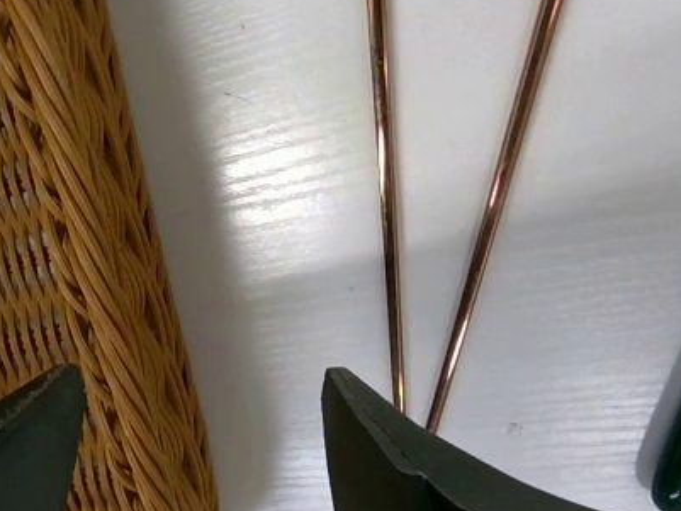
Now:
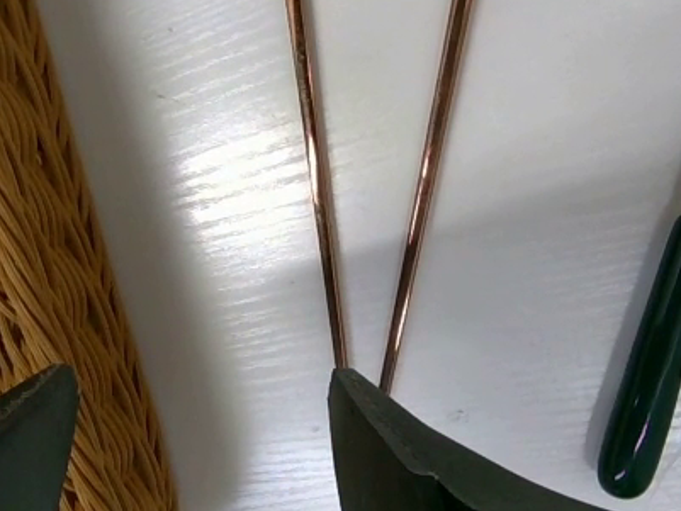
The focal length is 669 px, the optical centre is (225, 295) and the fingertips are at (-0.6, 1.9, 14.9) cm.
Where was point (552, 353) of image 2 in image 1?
[610, 370]
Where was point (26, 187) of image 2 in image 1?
[97, 179]
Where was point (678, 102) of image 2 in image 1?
out of view
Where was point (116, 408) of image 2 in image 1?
[167, 406]
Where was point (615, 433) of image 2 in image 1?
[672, 454]
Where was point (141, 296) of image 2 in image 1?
[193, 294]
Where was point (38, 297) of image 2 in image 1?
[112, 293]
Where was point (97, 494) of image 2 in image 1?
[159, 494]
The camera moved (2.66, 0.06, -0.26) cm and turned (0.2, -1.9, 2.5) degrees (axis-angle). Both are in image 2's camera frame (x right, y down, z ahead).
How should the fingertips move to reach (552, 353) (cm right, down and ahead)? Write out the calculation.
In image 1: (610, 370)
Lens distortion: small
Without the rotation = (610, 370) rotated by (-0.2, 1.9, -2.5) degrees = (643, 356)
Disparity in x = 643 - 552 = 91 px
Pixels from centre = 643 - 225 = 418 px
Depth = (focal length * move right - pixels from centre * move ahead) / disparity = (669 * 2.66 - 418 * (-0.26)) / 91 = (1779.54 - (-108.68)) / 91 = 1888.22 / 91 = 20.7 cm
Right of the camera = (x - centre x) * depth / focal length = (552 - 225) * 20.7 / 669 = 10.1 cm
Down from the camera = (y - centre y) * depth / focal length = (353 - 295) * 20.7 / 669 = 1.8 cm
From the fingertips = (right, down, depth) - fingertips = (10.1, 1.8, 20.7) - (-0.6, 1.9, 14.9) = (10.7, -0.1, 5.8) cm
Between the fingers? no
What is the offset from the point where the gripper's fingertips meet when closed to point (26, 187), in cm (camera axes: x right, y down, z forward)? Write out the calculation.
In image 1: (97, 179)
Lens distortion: small
Without the rotation = (97, 179) rotated by (-0.2, 1.9, -2.5) degrees = (115, 187)
Disparity in x = 115 - 26 = 89 px
Pixels from centre = 115 - 225 = -110 px
Depth = (focal length * move right - pixels from centre * move ahead) / disparity = (669 * 2.66 - (-110) * (-0.26)) / 89 = (1779.54 - 28.6) / 89 = 1750.94 / 89 = 19.7 cm
Right of the camera = (x - centre x) * depth / focal length = (26 - 225) * 19.7 / 669 = -5.9 cm
Down from the camera = (y - centre y) * depth / focal length = (187 - 295) * 19.7 / 669 = -3.2 cm
From the fingertips = (right, down, depth) - fingertips = (-5.9, -3.2, 19.7) - (-0.6, 1.9, 14.9) = (-5.3, -5.1, 4.8) cm
Between the fingers? no
